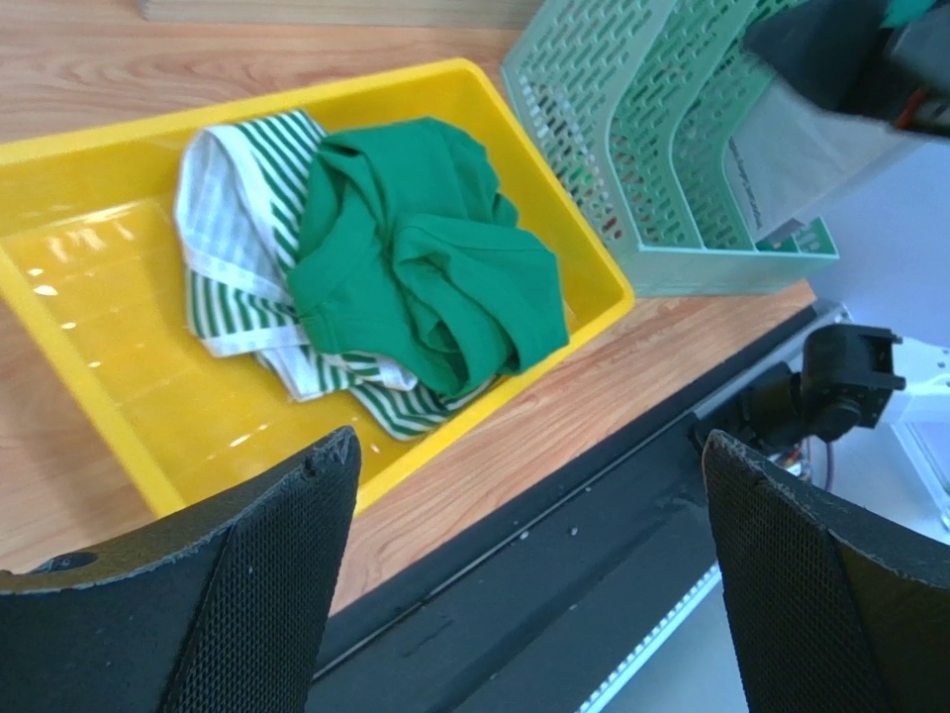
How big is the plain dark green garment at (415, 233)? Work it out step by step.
Actual span ≈ 17.3 cm
Edges: (397, 124), (442, 394)
Span in pixels = sqrt((442 - 397)^2 + (394 - 124)^2) = 274 px
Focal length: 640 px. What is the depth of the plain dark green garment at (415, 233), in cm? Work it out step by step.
Distance = focal length * actual span / span in pixels = 640 * 17.3 / 274 = 40.4 cm
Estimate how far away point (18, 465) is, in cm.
31.5
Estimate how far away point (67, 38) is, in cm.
40.8
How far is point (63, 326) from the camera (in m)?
0.345
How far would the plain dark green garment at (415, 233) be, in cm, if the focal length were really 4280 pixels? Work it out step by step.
Distance = focal length * actual span / span in pixels = 4280 * 17.3 / 274 = 270.2 cm
